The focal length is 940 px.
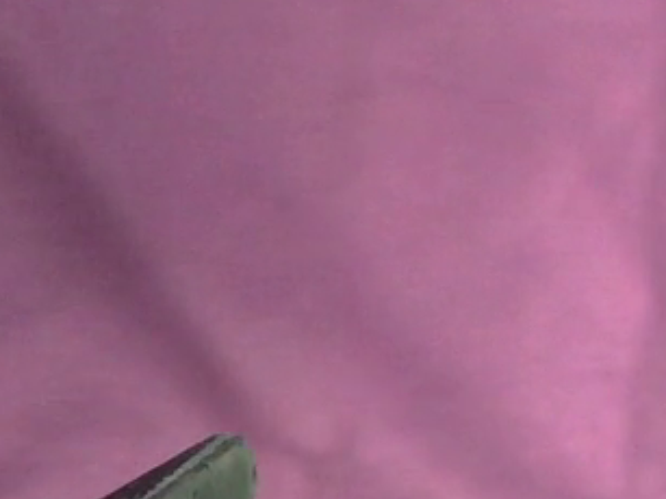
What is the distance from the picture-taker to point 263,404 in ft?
0.72

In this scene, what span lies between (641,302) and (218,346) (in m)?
0.15

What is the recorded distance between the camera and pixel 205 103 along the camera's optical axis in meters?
0.21

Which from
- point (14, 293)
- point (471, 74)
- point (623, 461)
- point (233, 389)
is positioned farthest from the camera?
point (623, 461)

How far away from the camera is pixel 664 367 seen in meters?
0.30

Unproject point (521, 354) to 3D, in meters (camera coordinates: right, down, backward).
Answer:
(0.054, 0.030, -0.264)

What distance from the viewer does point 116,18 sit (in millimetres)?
195

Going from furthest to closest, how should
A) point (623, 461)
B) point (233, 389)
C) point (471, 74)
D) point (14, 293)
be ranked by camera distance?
point (623, 461), point (471, 74), point (233, 389), point (14, 293)

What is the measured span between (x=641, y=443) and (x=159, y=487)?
21.8 cm

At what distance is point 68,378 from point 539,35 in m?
0.15

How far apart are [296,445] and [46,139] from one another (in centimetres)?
8.7

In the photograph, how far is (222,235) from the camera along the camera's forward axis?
0.691 ft

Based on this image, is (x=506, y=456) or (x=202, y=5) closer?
(x=202, y=5)

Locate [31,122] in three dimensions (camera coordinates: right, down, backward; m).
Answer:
(-0.054, -0.023, -0.188)

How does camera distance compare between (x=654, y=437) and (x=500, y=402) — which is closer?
(x=500, y=402)

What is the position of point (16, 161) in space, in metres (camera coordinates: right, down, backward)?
(-0.056, -0.015, -0.187)

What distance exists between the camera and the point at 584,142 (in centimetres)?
27.1

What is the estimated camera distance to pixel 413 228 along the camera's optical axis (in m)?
0.24

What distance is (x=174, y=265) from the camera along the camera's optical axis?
20.5 centimetres

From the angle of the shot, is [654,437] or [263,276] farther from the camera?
[654,437]

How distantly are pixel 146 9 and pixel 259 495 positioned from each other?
0.353 ft

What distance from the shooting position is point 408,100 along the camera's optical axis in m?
0.23

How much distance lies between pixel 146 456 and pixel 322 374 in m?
0.04
